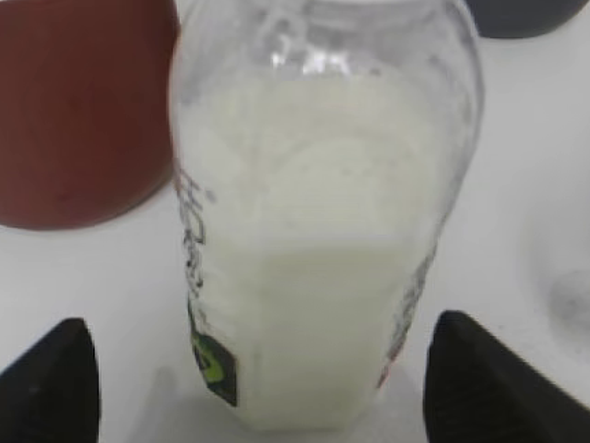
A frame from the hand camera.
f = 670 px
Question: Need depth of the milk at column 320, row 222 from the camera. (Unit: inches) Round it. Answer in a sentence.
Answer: That's 4 inches.

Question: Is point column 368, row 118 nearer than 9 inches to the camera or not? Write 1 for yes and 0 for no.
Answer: 1

